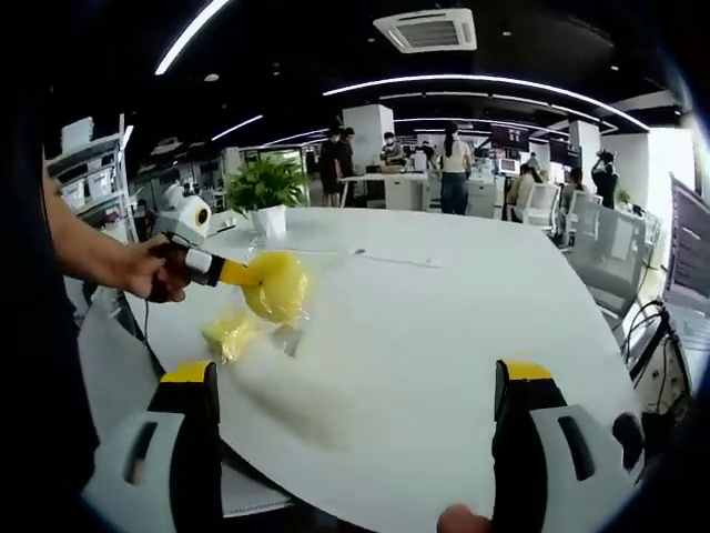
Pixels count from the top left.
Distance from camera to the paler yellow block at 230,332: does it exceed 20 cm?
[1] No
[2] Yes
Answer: [2]
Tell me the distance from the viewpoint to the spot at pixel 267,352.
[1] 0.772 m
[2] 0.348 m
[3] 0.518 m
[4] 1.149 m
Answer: [2]
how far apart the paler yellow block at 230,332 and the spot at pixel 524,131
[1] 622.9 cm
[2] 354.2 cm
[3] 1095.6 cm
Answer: [2]
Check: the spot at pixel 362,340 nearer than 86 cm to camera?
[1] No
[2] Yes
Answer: [2]
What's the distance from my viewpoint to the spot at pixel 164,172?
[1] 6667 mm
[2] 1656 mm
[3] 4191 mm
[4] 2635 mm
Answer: [3]
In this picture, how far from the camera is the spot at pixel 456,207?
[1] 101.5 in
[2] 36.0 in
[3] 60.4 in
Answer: [1]
